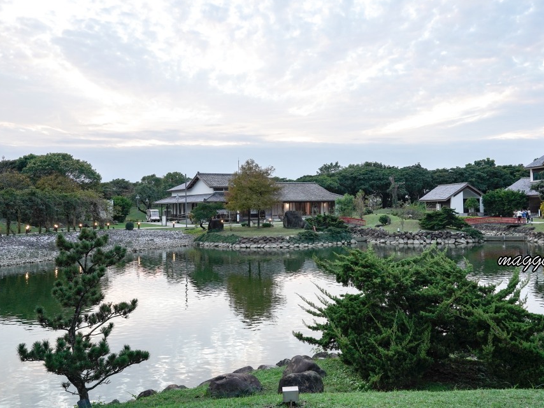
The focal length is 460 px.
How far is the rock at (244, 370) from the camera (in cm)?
852.3
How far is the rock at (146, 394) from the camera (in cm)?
780.1
